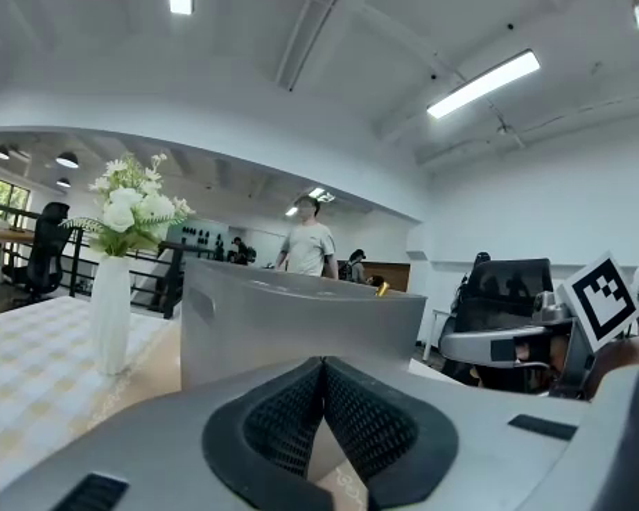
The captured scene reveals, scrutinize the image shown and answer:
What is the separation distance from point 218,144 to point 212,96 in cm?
74.3

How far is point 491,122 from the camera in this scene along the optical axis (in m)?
2.120

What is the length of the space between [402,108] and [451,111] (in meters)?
1.083

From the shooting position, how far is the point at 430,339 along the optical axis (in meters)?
2.695

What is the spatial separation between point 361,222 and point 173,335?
5.042 meters

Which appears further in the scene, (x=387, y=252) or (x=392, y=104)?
(x=387, y=252)

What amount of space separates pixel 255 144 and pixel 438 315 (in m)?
3.623

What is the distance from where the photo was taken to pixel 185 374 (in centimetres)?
23.9

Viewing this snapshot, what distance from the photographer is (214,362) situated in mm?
170

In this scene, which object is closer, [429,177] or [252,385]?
[252,385]

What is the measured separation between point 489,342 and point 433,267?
3.732 m

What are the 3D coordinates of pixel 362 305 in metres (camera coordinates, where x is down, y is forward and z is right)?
(0.045, 0.182, 0.038)

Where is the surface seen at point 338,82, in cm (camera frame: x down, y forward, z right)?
(-248.2, 249.5, 27.5)

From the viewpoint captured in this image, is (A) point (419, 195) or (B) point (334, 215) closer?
(A) point (419, 195)

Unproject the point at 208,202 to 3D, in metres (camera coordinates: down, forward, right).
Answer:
(-1.266, 4.607, -2.651)

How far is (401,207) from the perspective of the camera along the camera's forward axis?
134.55 inches

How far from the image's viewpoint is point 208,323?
182 mm

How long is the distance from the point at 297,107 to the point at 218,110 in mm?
1104

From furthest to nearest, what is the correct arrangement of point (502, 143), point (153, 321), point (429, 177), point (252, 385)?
point (429, 177), point (502, 143), point (153, 321), point (252, 385)

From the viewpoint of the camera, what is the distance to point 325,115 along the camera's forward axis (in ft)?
9.293

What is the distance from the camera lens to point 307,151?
276.5 cm

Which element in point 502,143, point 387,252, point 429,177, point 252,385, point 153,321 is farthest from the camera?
point 387,252

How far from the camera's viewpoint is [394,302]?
234mm
